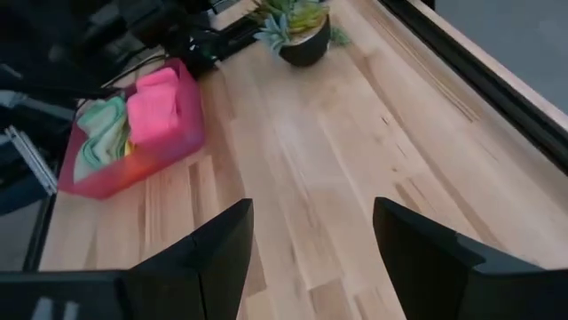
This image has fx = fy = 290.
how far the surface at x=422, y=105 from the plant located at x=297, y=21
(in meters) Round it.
Roughly 0.22 m.

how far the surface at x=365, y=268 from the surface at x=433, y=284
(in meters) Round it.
Roughly 0.25 m.

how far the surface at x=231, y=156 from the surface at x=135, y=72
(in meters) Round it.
Roughly 0.45 m.

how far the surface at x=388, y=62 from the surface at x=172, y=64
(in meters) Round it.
Roughly 0.39 m.

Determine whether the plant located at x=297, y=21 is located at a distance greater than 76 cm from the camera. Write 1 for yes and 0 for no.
0

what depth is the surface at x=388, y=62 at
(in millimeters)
Roughly 423 mm.

